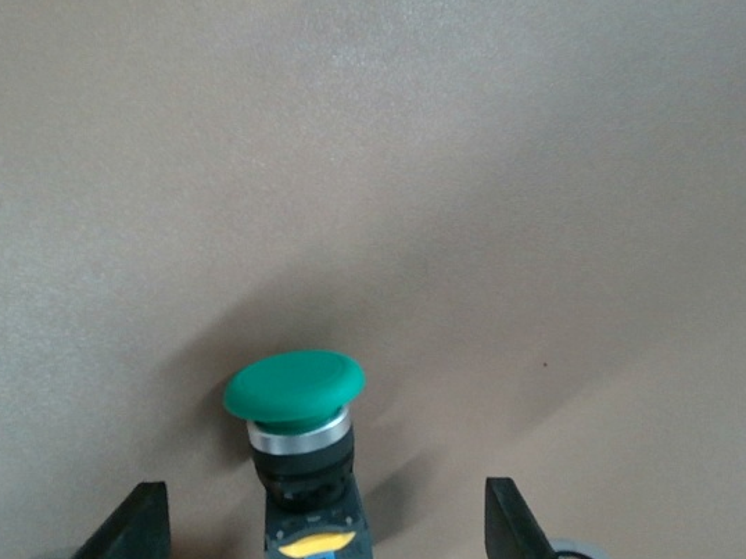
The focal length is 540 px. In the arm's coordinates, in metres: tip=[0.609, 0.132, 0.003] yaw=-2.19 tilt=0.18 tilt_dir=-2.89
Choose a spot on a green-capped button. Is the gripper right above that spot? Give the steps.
Green-capped button: at (297, 427)
Where the gripper would land: (329, 492)
Offset right in the image ≈ -0.010 m
Offset up in the image ≈ 0.031 m
Image right, in the arm's axes = (cos(yaw), sin(yaw)) = (cos(-2.19), sin(-2.19)) = (-0.580, -0.814)
Image up, in the arm's axes = (-sin(yaw), cos(yaw)) = (0.814, -0.580)
Move = offset right × image right + offset up × image up = -0.010 × (-0.580, -0.814) + 0.031 × (0.814, -0.580) = (0.031, -0.010) m
New position = tip + move = (0.609, 0.132) + (0.031, -0.010) = (0.640, 0.122) m
Distance to move = √(0.031² + (-0.010)²) = 0.033 m
Lined up (within 0.02 m)? 0.033 ≥ 0.02, so no
